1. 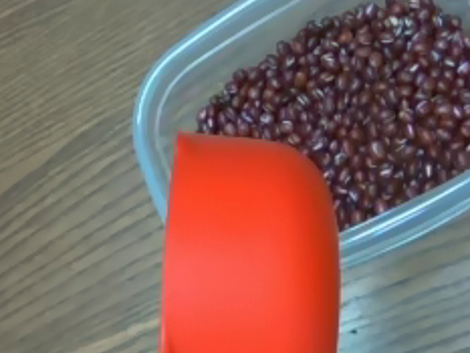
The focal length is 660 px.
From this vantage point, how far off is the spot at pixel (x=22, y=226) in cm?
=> approximately 38.7 centimetres
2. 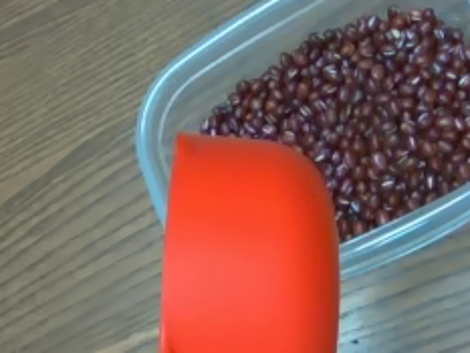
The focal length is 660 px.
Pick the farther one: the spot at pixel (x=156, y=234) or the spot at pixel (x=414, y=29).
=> the spot at pixel (x=156, y=234)
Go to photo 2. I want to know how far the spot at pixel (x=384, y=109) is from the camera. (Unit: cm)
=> approximately 29.3 centimetres
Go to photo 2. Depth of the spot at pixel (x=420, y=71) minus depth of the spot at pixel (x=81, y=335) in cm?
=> approximately -7.0 centimetres
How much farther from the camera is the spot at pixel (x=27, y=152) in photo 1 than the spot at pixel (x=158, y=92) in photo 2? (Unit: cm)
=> 10.1 centimetres
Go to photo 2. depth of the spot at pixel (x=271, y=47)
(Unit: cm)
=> approximately 30.8 centimetres
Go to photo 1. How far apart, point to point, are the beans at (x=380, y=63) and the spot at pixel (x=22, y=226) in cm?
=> approximately 22.5 centimetres
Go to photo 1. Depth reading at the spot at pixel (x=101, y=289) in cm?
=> approximately 36.4 centimetres
